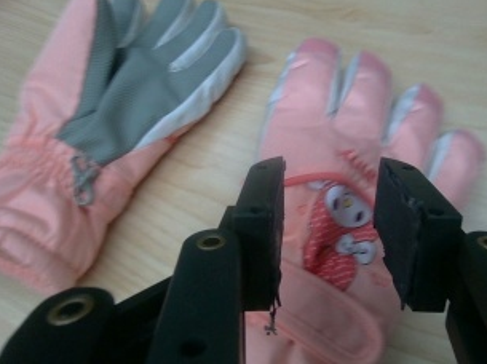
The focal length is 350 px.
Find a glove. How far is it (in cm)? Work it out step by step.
Pixel: (128, 79)
Endpoints: (24, 84), (152, 166)
Span in pixels = √((152 - 24)² + (166 - 84)²) = 152 px
Physical span ≈ 8.7 cm
Distance = focal length × physical span / span in pixels = 350 × 8.7 / 152 = 20.0 cm
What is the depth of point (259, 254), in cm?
7.6
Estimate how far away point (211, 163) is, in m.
0.212
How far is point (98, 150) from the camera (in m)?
0.185
